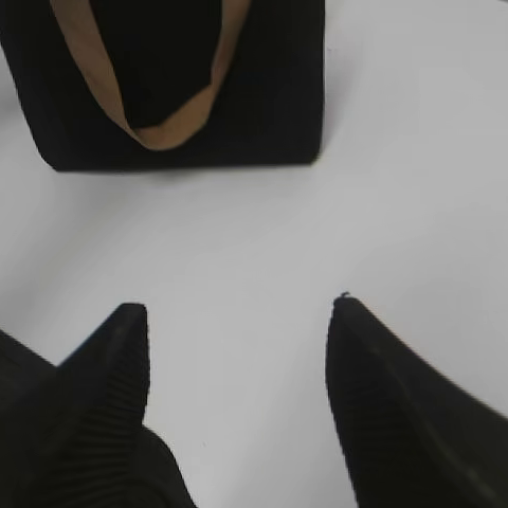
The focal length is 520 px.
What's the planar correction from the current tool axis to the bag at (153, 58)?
0.06 m to the left, 0.03 m up
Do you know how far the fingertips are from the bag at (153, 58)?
0.30 m
